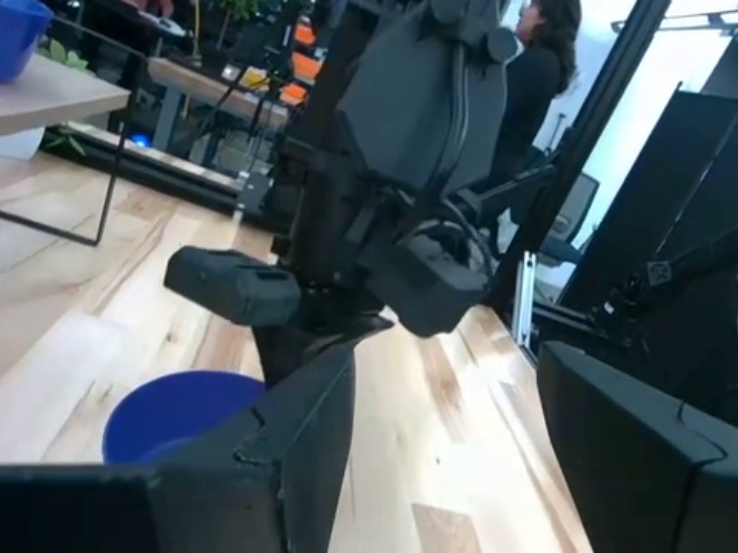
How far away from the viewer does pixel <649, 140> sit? 2867 mm
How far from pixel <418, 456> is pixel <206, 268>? 253 mm
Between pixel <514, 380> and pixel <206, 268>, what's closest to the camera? pixel <206, 268>
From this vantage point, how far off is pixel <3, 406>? 297 mm
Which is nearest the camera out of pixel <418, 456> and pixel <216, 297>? pixel <216, 297>
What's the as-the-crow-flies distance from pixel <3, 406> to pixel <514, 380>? 491 mm
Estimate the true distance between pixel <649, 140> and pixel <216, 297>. 3284 mm
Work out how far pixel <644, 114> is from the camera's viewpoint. 3514 mm
